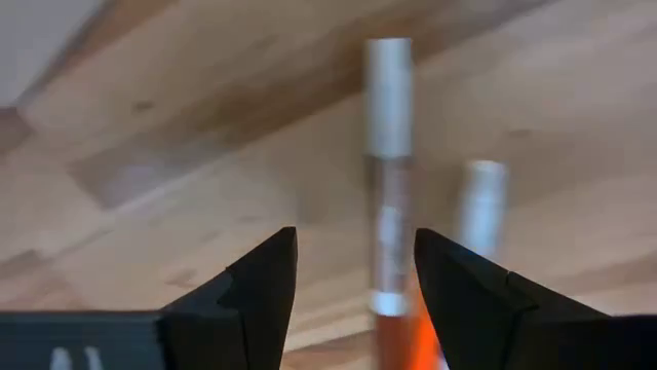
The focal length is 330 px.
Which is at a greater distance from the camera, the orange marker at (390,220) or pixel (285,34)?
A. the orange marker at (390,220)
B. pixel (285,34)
A
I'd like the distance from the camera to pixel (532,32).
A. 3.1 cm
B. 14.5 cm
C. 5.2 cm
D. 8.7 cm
D
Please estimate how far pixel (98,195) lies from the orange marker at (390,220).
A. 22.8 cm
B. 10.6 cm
B
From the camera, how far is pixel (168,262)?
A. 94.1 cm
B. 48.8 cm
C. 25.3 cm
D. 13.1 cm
D
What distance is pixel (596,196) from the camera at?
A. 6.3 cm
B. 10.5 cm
B
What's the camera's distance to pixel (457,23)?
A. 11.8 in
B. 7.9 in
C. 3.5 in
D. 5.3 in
C
